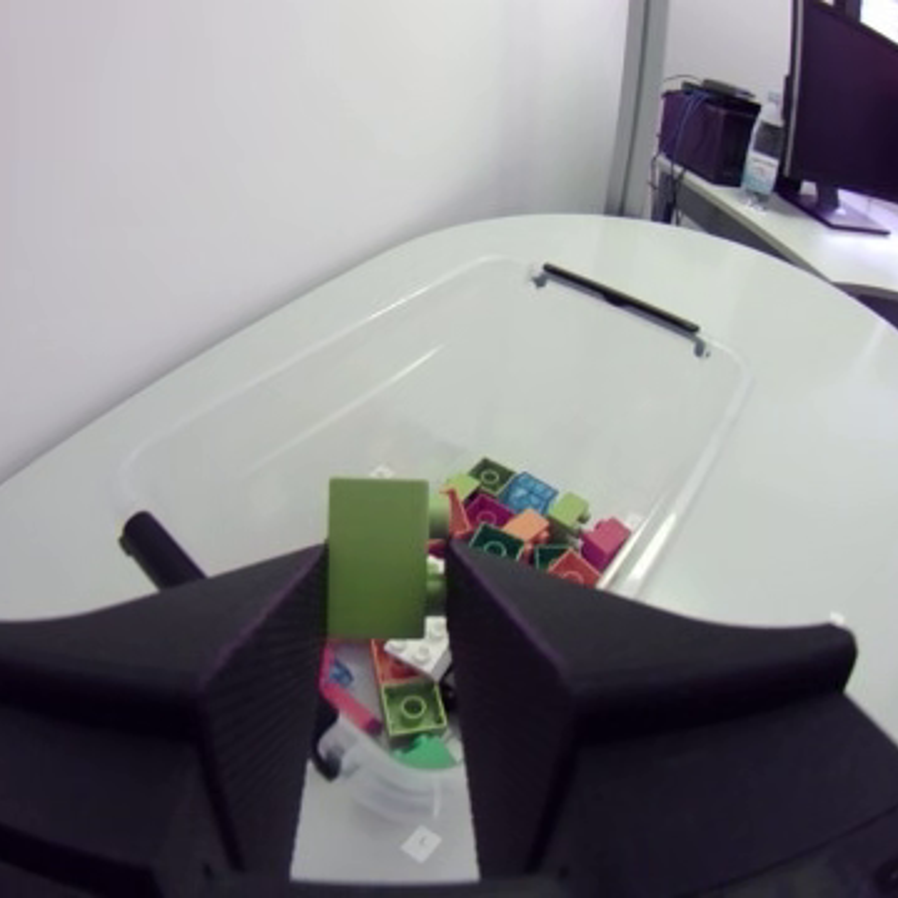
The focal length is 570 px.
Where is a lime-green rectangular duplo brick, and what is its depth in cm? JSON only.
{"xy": [377, 512], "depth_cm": 9.9}
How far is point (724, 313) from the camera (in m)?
0.66
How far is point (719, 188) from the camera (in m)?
1.13
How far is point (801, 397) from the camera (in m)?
0.52
